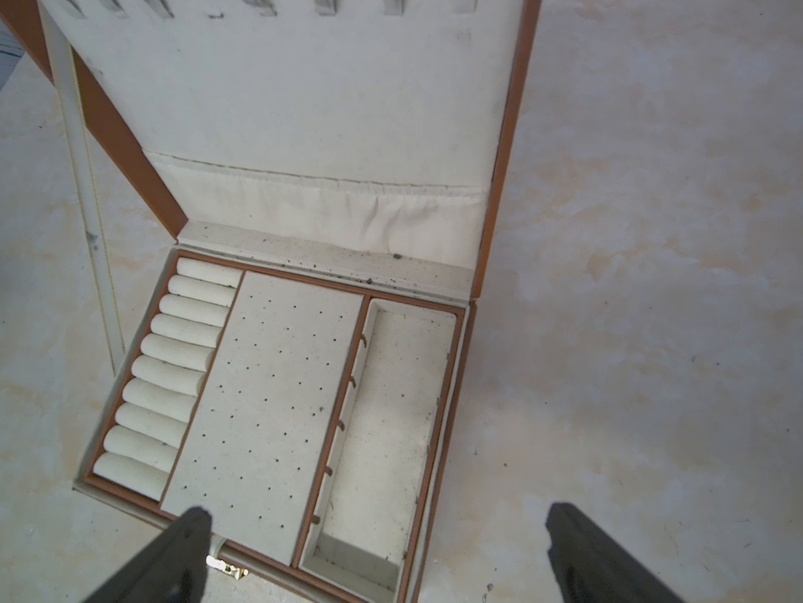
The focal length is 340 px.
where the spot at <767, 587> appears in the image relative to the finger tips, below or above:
below
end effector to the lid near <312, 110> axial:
12 centimeters
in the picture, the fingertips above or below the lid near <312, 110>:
below
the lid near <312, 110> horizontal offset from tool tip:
3 centimeters to the left
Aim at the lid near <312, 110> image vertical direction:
up
